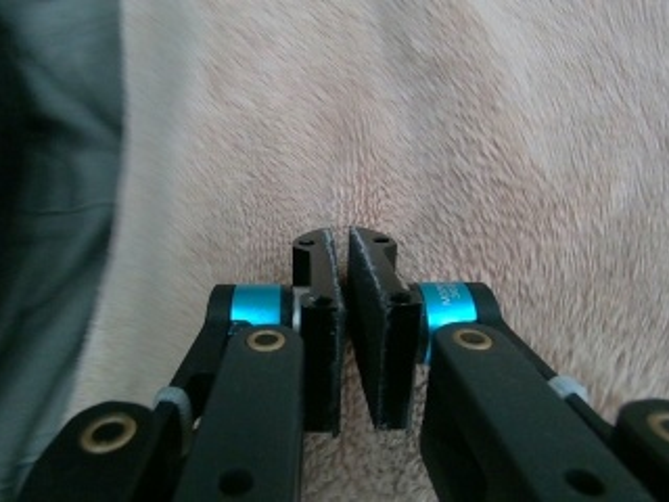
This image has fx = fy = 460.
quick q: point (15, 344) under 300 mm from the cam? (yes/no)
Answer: Yes
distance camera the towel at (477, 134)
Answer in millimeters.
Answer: Approx. 150 mm
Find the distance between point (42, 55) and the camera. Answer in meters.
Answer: Approx. 0.256 m
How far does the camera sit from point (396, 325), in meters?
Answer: Approx. 0.082 m
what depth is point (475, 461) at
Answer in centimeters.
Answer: Approx. 6.4 cm
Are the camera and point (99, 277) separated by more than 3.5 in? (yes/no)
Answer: Yes
